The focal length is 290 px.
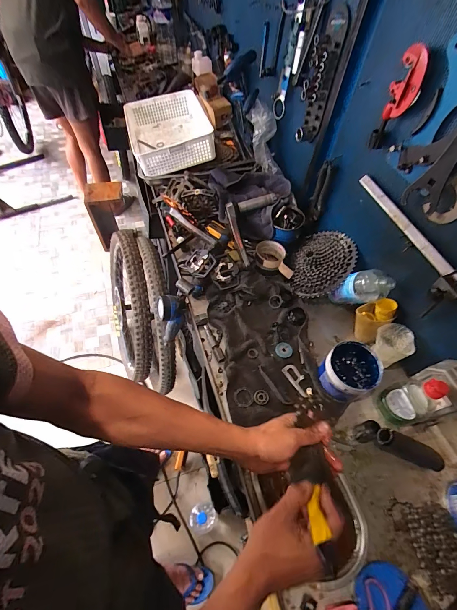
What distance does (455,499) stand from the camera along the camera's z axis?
1.590ft

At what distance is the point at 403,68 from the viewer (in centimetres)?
47.4

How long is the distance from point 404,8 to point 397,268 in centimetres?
42.5

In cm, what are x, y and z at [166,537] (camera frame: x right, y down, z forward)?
(-24.0, 89.5, 110.4)

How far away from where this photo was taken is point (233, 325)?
67.8 centimetres

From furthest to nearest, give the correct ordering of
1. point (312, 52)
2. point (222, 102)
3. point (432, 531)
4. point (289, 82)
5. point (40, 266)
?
1. point (40, 266)
2. point (222, 102)
3. point (289, 82)
4. point (312, 52)
5. point (432, 531)

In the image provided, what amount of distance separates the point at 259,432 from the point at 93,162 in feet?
7.51

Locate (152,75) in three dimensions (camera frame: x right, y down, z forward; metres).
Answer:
(-0.365, -1.101, 1.373)

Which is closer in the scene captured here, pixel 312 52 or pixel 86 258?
pixel 312 52

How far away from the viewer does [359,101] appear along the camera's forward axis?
0.59m

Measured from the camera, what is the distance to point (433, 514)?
497 millimetres

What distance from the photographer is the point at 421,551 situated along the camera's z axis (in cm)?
46.8

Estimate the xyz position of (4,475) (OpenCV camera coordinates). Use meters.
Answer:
(-0.166, 0.127, 0.212)

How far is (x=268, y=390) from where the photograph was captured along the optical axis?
0.60 meters

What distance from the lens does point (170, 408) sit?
0.39 metres

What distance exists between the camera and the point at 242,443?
0.40 m

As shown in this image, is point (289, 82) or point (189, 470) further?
point (189, 470)

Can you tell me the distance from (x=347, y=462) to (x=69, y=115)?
6.615 feet

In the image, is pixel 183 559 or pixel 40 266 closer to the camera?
pixel 183 559

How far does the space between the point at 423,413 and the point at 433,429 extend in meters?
0.07

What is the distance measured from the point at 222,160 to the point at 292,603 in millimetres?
1077

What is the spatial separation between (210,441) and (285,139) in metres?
0.87

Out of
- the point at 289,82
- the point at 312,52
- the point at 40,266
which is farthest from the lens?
the point at 40,266
